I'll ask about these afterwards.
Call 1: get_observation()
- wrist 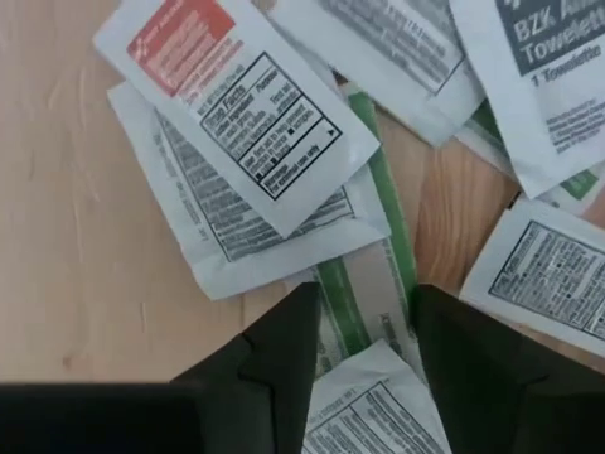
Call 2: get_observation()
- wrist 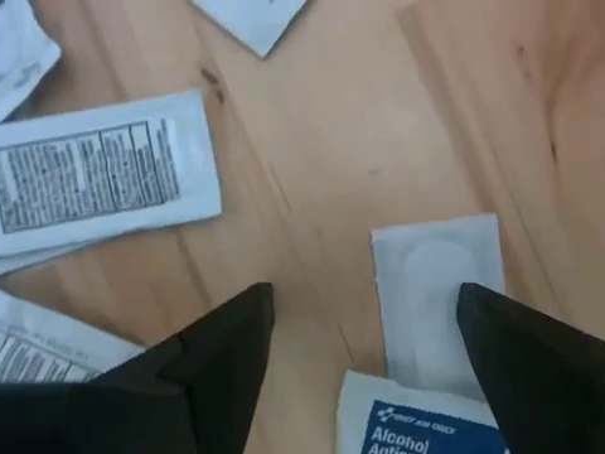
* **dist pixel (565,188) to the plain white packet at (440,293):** 37 millimetres
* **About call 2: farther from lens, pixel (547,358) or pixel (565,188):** Pixel (565,188)
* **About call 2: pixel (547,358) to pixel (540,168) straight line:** 44 millimetres
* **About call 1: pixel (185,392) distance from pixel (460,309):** 64 millimetres
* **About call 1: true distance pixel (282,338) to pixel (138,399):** 40 millimetres
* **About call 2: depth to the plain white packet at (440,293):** 91 millimetres
